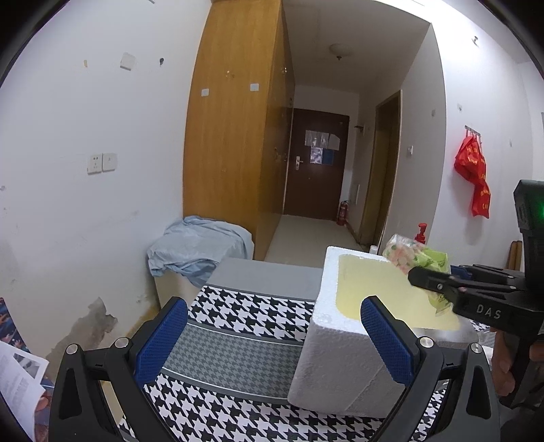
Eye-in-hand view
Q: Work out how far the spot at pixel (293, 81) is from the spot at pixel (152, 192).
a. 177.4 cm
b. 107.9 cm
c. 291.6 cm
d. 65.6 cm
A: c
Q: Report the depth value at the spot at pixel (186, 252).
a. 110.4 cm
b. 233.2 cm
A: a
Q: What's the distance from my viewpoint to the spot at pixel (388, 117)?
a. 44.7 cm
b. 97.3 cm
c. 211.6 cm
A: c
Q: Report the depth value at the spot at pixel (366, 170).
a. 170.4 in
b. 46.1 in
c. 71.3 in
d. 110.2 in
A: d
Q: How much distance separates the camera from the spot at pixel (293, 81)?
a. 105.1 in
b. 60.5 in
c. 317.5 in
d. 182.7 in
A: a
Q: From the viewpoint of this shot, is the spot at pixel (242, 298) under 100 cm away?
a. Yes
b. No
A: a
